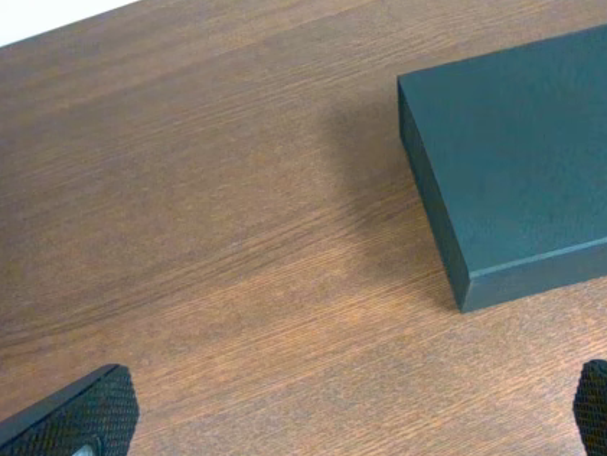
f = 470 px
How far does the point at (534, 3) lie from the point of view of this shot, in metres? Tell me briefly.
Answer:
Looks like 0.490m.
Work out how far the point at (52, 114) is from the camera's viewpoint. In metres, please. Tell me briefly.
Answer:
Depth: 0.555m.
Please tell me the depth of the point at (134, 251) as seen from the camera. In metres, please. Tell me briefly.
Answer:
It's about 0.452m away.
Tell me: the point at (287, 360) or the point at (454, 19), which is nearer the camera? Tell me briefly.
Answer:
That's the point at (287, 360).
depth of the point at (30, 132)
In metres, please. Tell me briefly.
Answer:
Somewhere near 0.550m.
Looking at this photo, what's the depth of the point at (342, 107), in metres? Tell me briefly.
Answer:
The point at (342, 107) sits about 0.478m away.
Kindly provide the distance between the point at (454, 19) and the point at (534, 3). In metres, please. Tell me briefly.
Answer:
Somewhere around 0.091m.
